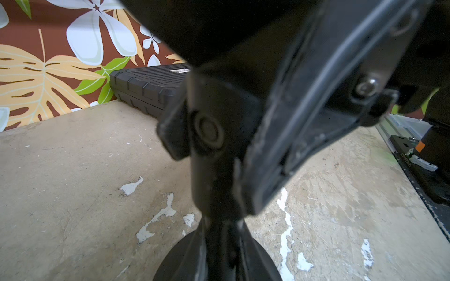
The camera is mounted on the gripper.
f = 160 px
Prompt: Before grasping the black case at pixel (146, 87), does the gripper need to go left? Yes or no?
Response: Yes

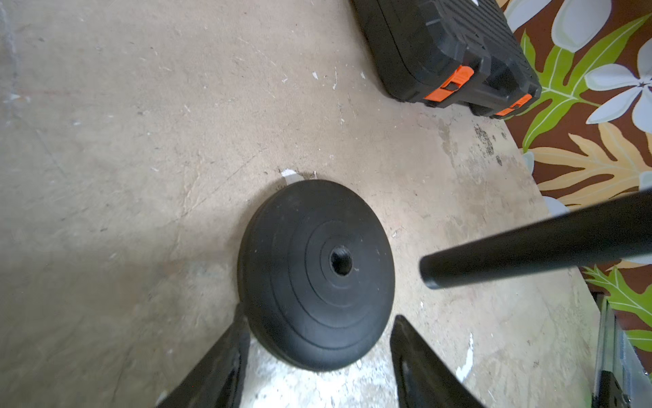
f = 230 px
Prompt: Before grasping the black pole at pixel (551, 238), does the gripper need to go left? Yes or no?
Response: No

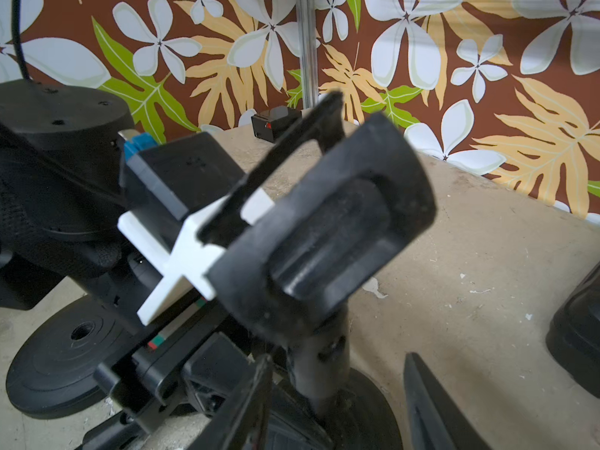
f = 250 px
Prompt: Before grasping the disc at pixel (51, 386), does the gripper need to go left? Yes or no?
Response: Yes

